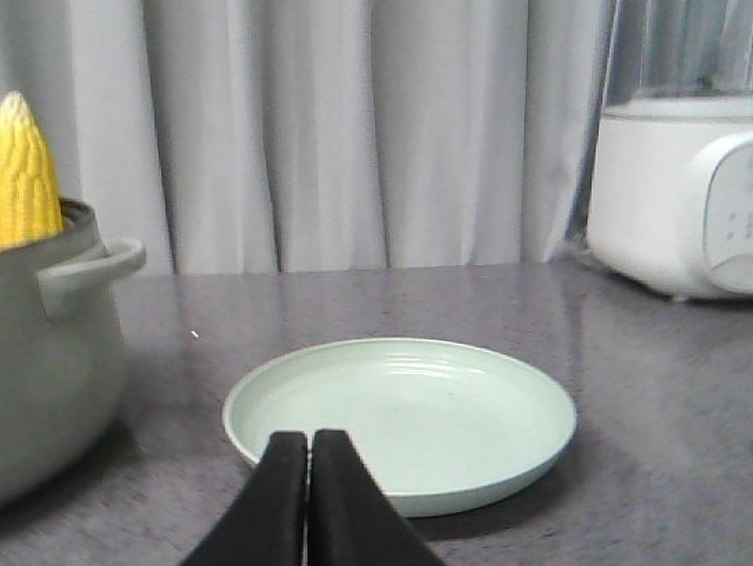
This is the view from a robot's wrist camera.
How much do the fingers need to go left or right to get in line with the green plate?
9.0 centimetres to the right
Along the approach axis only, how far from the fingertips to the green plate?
26.1 centimetres
